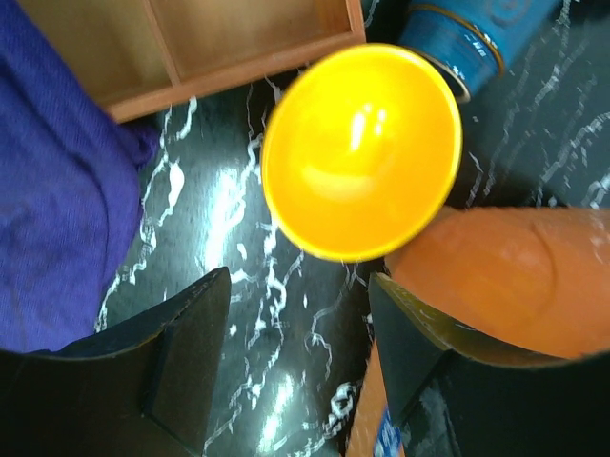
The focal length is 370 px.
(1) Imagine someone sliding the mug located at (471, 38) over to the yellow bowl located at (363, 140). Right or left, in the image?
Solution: Left
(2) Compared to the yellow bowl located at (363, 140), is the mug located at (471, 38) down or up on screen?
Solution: Up
